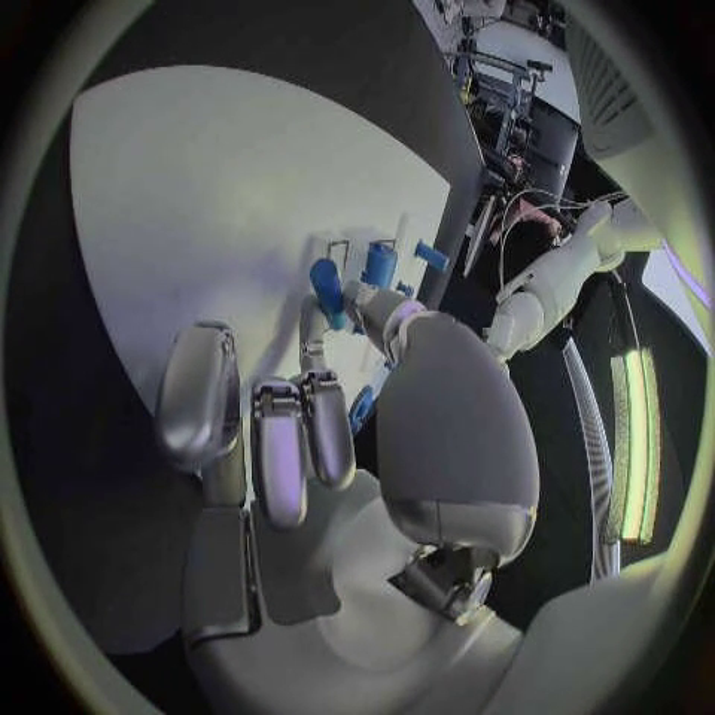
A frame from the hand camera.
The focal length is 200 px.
Depth estimate for the point at <434, 160>, please. about 7.2 in
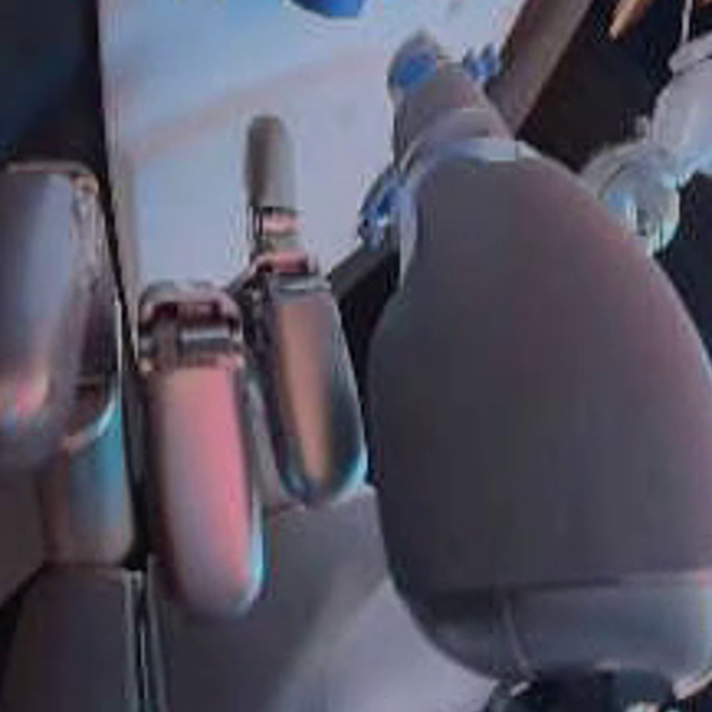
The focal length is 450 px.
Depth estimate for the point at <405, 11>, please. about 8.0 in
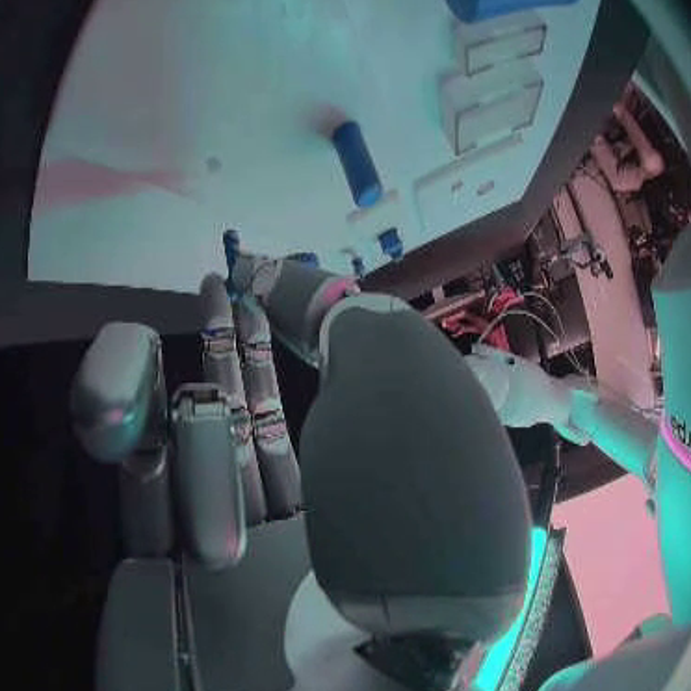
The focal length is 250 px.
Depth estimate for the point at <262, 197>, please. about 6.1 in
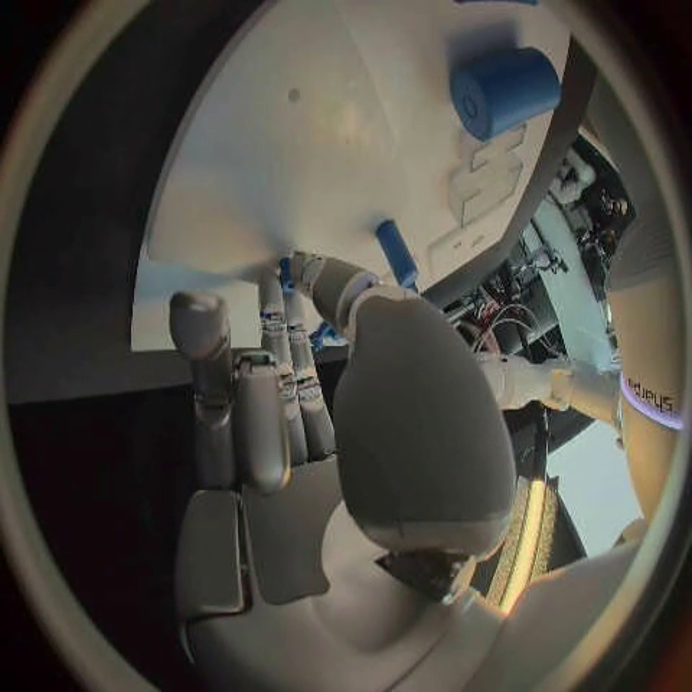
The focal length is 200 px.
Depth estimate for the point at <212, 238>, please. about 3.1 in
